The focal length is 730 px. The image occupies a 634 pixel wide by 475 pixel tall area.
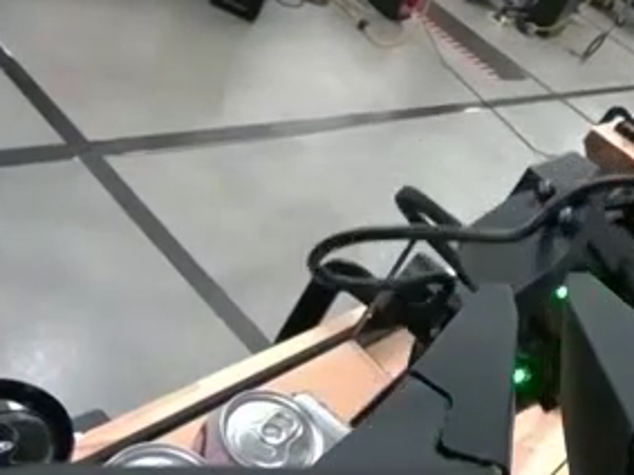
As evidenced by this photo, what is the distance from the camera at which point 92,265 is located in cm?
196.5

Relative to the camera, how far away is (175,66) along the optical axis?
9.963 feet

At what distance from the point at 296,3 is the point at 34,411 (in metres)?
4.18

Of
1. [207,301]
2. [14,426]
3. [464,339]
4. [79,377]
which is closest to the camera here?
[464,339]

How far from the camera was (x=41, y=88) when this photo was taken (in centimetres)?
248.6

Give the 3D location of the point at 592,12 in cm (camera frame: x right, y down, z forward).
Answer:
(225.3, -184.9, 557.5)

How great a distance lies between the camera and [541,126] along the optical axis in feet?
14.53

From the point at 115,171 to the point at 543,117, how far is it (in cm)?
312.5

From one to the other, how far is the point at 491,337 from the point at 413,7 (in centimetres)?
498.0

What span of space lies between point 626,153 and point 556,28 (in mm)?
4309

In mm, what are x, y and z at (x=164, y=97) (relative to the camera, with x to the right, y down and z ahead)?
(-547, -523, 2798)

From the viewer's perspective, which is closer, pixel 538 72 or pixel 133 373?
pixel 133 373

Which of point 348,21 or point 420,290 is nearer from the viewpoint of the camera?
point 420,290

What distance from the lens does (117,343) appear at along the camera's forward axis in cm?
179.4

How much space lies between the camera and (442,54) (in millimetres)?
4676

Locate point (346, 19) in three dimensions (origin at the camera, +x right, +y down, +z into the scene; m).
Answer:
(0.186, -1.337, 4.406)

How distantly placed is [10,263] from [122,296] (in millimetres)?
260

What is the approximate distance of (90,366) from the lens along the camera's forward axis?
1715 mm

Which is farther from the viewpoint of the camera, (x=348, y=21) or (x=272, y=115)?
(x=348, y=21)

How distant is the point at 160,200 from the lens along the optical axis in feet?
7.53

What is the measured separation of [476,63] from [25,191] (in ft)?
11.52

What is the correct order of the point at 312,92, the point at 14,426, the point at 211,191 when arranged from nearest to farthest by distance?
1. the point at 14,426
2. the point at 211,191
3. the point at 312,92

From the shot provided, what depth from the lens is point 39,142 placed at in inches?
89.70
